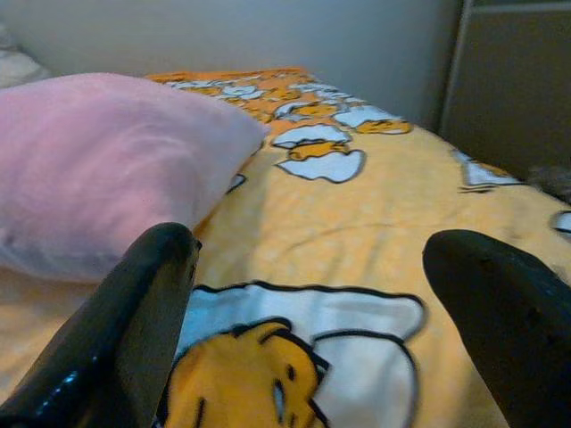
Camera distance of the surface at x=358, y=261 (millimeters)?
356
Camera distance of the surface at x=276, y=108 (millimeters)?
851
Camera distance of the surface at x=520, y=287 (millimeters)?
69
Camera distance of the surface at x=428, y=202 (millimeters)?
446
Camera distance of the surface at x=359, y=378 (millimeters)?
285
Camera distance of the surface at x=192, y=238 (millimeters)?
103
